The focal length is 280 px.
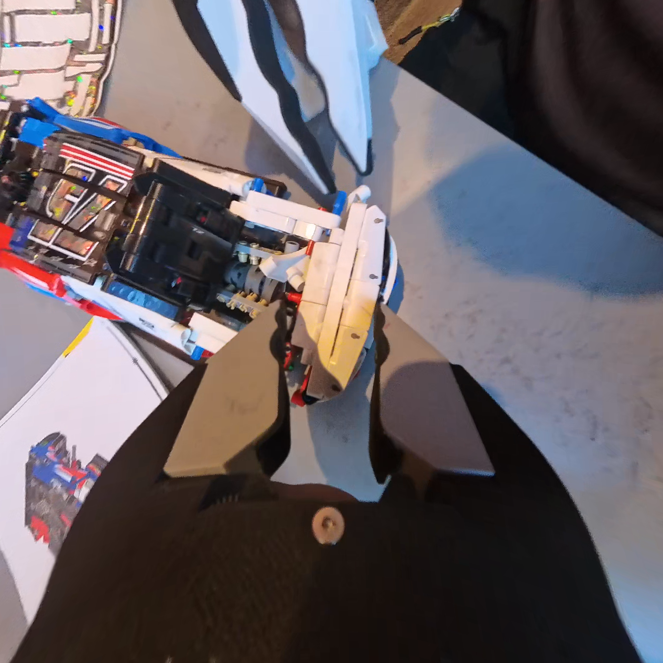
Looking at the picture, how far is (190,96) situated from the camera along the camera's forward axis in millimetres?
224

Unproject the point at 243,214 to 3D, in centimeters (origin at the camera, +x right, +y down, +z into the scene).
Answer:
(-4.9, -6.5, 15.5)

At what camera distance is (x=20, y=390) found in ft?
0.763

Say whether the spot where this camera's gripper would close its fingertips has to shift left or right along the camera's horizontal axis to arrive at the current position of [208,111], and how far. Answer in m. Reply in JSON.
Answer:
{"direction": "left", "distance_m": 0.097}

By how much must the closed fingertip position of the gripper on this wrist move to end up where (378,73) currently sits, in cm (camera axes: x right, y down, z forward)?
(3.3, -16.6, 4.3)

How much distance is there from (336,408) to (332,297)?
8.1 cm

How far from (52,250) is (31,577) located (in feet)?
0.837

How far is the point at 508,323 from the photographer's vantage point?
169 mm

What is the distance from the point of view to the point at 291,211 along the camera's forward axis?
0.151 meters

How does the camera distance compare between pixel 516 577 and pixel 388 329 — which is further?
pixel 388 329

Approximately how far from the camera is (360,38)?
11.5cm

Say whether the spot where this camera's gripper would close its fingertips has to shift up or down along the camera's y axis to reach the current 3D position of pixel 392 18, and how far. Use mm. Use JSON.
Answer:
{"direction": "up", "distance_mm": 1001}

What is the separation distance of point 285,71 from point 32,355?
0.951ft

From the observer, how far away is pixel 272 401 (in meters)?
0.079

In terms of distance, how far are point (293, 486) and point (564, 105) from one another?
33.5 centimetres

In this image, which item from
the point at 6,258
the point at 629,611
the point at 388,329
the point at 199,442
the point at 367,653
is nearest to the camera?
the point at 367,653

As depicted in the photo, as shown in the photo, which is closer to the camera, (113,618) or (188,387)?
(113,618)

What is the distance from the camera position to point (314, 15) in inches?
4.36

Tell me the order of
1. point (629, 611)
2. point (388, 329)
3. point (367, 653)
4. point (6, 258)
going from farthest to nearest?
1. point (6, 258)
2. point (629, 611)
3. point (388, 329)
4. point (367, 653)

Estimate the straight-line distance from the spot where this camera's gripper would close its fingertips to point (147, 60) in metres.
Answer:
0.275

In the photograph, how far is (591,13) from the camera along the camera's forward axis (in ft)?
0.557

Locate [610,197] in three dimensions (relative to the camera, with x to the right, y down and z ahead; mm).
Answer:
(220, -106, 219)

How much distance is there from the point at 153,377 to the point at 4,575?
20.5cm

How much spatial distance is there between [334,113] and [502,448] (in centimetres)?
14.7

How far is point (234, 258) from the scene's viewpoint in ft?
0.544

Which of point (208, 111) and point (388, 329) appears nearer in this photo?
point (388, 329)

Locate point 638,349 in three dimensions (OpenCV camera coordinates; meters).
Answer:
(0.171, 0.010, 0.155)
